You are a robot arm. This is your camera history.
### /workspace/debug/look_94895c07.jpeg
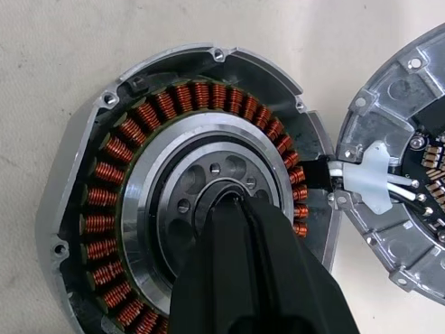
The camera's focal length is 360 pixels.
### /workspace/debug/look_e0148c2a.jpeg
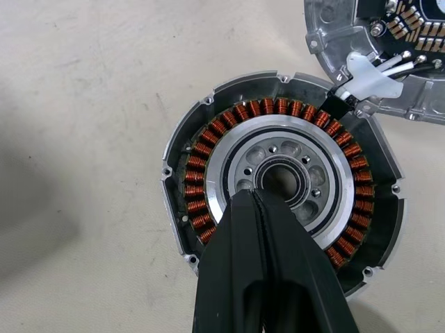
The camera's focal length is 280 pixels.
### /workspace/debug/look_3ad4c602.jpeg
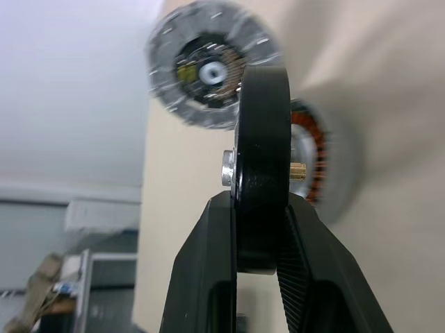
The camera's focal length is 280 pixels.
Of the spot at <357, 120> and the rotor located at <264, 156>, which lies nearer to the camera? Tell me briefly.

Going with the rotor located at <264, 156>.

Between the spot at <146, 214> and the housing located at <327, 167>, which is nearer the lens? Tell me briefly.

The housing located at <327, 167>, it seems.

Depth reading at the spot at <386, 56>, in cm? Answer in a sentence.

I'd say 15.6 cm.

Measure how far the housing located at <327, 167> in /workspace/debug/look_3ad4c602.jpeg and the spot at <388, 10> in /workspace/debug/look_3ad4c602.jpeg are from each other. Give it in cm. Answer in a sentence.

That's roughly 10.0 cm.

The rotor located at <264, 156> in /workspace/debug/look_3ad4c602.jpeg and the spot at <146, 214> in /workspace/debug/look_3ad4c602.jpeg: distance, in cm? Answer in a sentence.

The distance is about 57.3 cm.

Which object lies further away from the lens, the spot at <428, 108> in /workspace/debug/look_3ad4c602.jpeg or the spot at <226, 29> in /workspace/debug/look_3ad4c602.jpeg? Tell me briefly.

The spot at <226, 29> in /workspace/debug/look_3ad4c602.jpeg.

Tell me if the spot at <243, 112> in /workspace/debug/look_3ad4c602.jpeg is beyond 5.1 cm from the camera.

yep

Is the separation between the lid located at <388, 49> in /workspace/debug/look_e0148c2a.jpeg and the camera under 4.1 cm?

nope

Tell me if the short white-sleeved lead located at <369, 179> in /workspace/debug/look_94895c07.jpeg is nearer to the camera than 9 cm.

nope

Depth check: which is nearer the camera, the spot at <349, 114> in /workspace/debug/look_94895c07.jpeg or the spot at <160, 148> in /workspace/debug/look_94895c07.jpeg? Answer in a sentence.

The spot at <160, 148> in /workspace/debug/look_94895c07.jpeg is closest.

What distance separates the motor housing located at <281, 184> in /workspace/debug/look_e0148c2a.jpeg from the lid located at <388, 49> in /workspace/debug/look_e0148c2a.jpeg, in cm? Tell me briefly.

Best guess: 6.4 cm.

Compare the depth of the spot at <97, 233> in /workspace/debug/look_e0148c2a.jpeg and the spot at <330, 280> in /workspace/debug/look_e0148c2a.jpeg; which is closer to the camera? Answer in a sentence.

Pretty sure it's the spot at <330, 280> in /workspace/debug/look_e0148c2a.jpeg.

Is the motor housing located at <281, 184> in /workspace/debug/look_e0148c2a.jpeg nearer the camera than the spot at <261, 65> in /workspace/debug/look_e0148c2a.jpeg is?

yep

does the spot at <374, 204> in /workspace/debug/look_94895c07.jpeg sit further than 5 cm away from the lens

yep

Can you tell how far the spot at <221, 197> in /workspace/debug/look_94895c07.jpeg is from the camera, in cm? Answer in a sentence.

The depth is 10.3 cm.

